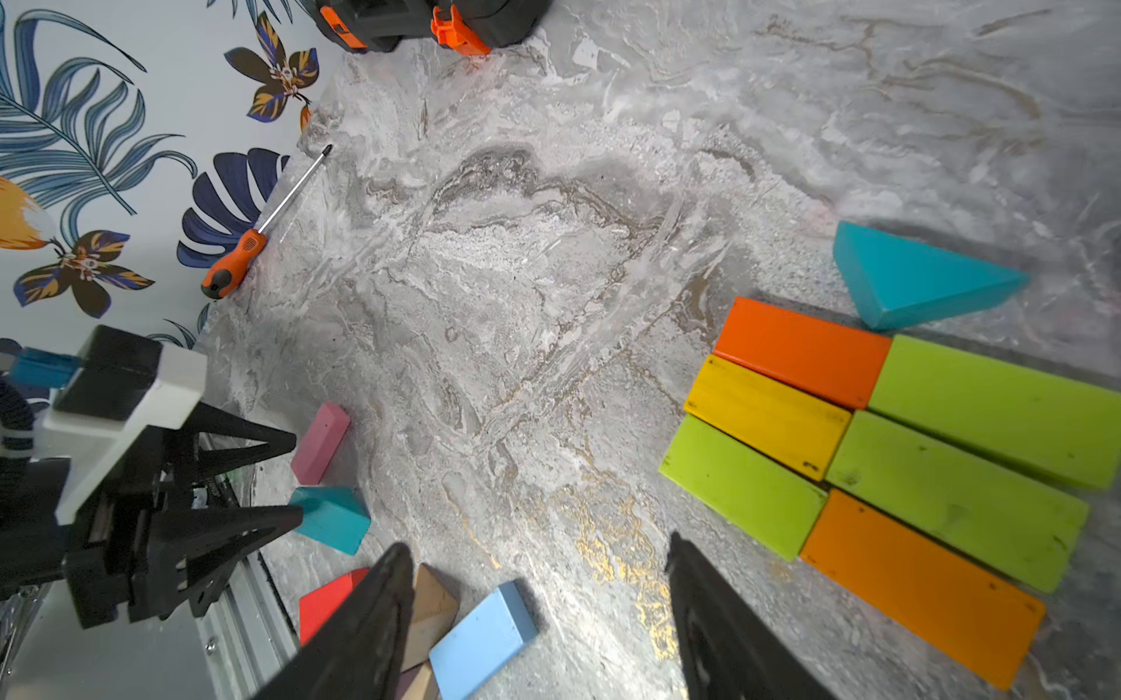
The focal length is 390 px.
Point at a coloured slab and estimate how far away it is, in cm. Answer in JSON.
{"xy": [978, 506], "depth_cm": 13.5}
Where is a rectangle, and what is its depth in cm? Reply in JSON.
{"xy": [967, 611], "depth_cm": 13.1}
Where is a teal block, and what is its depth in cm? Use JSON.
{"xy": [336, 521], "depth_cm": 28.5}
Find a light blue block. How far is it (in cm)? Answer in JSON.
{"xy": [488, 637], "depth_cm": 20.8}
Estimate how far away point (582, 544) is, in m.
0.210
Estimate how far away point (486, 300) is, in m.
0.294
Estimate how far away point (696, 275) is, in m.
0.218
